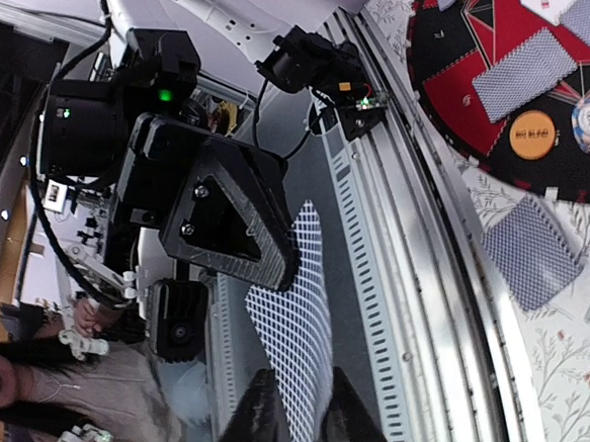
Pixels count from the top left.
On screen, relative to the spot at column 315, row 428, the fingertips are higher.
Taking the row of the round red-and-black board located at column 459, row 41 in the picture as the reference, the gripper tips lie below it.
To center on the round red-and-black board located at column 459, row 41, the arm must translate right.
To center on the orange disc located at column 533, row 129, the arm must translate right.
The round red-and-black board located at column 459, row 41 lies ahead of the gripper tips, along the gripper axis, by 35 cm.
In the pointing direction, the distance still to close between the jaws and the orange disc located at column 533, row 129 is 21 cm.
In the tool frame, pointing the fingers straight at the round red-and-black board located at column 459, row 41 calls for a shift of 21 cm right and 12 cm up.
